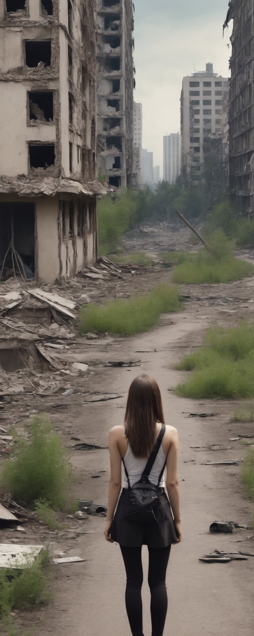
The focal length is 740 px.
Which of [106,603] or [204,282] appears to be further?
[204,282]

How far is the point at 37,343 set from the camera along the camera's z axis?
55.9 feet

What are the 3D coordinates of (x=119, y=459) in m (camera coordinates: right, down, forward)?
(-0.05, 0.89, 4.68)

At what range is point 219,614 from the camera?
5721mm

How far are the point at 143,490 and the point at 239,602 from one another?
1975 mm

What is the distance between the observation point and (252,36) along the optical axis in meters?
57.6

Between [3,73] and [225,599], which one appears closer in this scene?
[225,599]

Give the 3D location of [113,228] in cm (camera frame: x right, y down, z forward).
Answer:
(-91, -589, 4872)

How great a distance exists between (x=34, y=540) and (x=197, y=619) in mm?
2293

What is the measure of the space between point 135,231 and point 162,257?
32.5 metres

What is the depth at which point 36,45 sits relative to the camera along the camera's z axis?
2864 cm

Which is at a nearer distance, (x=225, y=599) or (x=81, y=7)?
(x=225, y=599)

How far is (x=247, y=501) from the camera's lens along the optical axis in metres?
8.69

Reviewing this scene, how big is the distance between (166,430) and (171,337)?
16293 millimetres

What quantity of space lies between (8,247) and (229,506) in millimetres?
21741

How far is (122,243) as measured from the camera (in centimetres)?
5987

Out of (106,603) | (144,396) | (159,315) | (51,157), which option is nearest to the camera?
(144,396)

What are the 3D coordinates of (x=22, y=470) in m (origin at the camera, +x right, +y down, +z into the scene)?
(-1.19, 1.74, 8.52)

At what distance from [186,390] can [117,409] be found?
1.61 m

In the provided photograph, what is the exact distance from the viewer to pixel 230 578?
648 centimetres

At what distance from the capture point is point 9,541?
727 centimetres

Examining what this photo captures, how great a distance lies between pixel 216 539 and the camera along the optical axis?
24.5 feet

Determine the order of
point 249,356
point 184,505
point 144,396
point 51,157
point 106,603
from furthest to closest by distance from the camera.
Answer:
point 51,157 > point 249,356 > point 184,505 > point 106,603 > point 144,396
